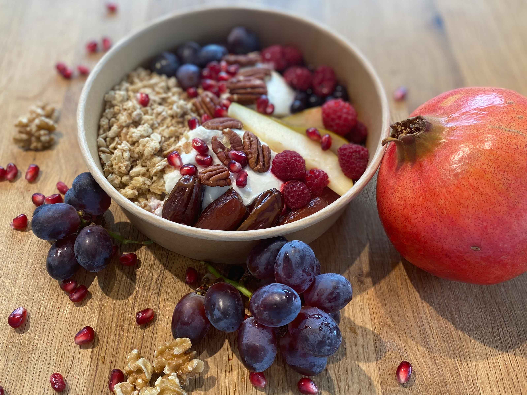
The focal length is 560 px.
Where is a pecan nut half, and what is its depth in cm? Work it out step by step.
Pixel: (222, 124)
Endpoints: (201, 125), (243, 124)
Apparent size = sqrt((243 - 201)**2 + (125 - 124)**2) = 42 px
Real size ~ 2.2 cm
Depth = focal length * real size / apparent size = 560 * 2.2 / 42 = 29.3 cm
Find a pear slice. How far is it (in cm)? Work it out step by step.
Pixel: (292, 143)
Endpoints: (230, 105), (352, 184)
Apparent size = sqrt((352 - 230)**2 + (184 - 105)**2) = 145 px
Real size ~ 7.7 cm
Depth = focal length * real size / apparent size = 560 * 7.7 / 145 = 29.7 cm
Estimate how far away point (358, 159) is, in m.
0.29
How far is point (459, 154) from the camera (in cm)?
23.9
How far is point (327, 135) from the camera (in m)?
0.30
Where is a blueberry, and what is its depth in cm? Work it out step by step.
Pixel: (242, 40)
Endpoints: (227, 38), (259, 43)
Apparent size = sqrt((259 - 227)**2 + (43 - 38)**2) = 32 px
Real size ~ 2.0 cm
Depth = focal length * real size / apparent size = 560 * 2.0 / 32 = 35.0 cm
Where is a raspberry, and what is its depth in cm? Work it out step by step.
Pixel: (339, 116)
Endpoints: (324, 102), (352, 128)
Apparent size = sqrt((352 - 324)**2 + (128 - 102)**2) = 38 px
Real size ~ 2.1 cm
Depth = focal length * real size / apparent size = 560 * 2.1 / 38 = 30.9 cm
